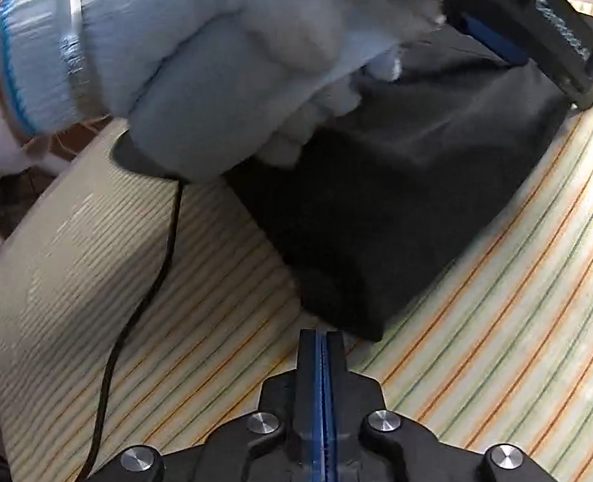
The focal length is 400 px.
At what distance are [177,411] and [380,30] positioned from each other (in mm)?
172

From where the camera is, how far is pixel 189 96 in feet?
0.424

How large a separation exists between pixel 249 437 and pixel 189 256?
0.476ft

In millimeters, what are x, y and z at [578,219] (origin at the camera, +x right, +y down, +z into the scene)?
(113, -9, 130)

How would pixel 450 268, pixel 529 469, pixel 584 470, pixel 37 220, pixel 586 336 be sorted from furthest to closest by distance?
pixel 37 220, pixel 450 268, pixel 586 336, pixel 584 470, pixel 529 469

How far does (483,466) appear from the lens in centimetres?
6.3

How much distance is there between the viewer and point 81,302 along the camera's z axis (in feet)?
0.751

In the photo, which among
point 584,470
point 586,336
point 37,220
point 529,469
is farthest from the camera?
point 37,220

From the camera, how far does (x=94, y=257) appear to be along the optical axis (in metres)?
0.253

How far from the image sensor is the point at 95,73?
0.119m

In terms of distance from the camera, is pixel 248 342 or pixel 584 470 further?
pixel 248 342

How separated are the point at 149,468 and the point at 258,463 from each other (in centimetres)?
2.2

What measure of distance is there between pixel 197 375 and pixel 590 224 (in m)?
0.177

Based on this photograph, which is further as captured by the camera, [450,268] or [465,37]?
[465,37]

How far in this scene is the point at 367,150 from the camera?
0.170 metres

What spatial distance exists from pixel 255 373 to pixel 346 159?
9.9 centimetres

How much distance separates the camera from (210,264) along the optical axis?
0.196 meters

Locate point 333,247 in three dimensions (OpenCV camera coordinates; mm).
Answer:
(14, 2, 150)

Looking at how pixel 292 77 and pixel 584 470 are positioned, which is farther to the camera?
pixel 292 77

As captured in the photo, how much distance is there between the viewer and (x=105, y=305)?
0.709 feet

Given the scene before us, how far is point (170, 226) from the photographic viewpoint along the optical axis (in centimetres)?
22.9

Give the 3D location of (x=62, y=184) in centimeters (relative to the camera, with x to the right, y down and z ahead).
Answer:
(-25.8, -6.3, 37.9)

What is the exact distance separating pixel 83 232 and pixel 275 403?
0.260 metres
